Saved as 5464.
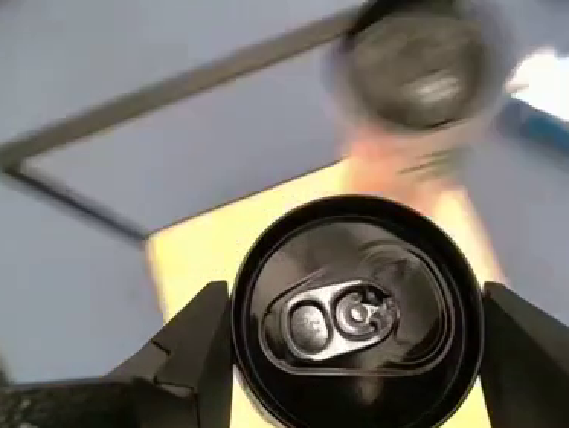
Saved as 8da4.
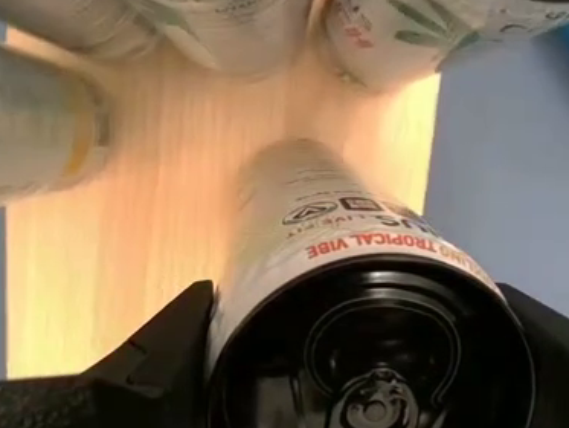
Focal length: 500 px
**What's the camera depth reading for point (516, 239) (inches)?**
around 10.8 inches

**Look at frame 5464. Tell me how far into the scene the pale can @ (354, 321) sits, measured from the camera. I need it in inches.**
around 4.6 inches

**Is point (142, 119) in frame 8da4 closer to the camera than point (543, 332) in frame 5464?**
nope

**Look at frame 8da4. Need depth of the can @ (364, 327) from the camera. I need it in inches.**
around 2.6 inches

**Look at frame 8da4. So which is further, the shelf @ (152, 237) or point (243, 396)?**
the shelf @ (152, 237)

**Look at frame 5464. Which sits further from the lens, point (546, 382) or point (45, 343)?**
point (45, 343)

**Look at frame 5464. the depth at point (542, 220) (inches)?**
around 13.3 inches

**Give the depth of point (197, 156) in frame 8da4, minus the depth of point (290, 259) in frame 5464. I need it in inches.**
4.3 inches

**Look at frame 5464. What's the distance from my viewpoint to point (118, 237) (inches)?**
around 15.5 inches

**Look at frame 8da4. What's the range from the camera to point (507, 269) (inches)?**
around 10.9 inches

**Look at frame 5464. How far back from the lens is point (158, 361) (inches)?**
around 2.8 inches

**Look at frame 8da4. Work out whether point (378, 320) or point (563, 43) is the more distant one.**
point (563, 43)

